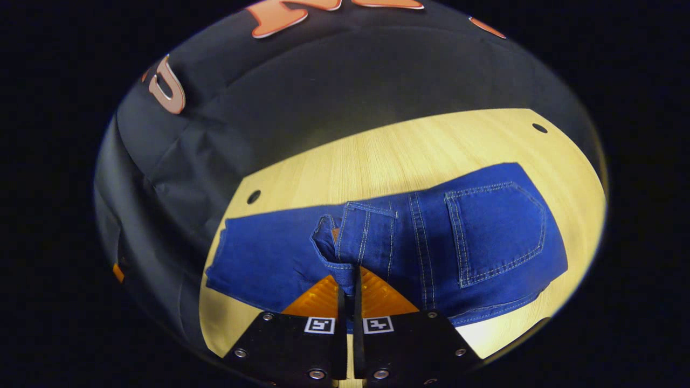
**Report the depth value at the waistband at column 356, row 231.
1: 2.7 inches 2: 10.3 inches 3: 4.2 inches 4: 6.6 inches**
4

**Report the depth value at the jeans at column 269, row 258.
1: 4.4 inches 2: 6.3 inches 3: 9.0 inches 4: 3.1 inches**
3

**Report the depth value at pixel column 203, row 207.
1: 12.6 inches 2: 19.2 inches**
2

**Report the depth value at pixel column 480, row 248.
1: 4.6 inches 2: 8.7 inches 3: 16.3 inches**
1

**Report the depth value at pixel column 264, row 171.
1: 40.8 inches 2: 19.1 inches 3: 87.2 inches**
2

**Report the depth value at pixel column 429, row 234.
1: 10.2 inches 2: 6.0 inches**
2

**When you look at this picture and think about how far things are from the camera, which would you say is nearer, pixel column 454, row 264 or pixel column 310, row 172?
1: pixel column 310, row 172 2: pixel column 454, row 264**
2

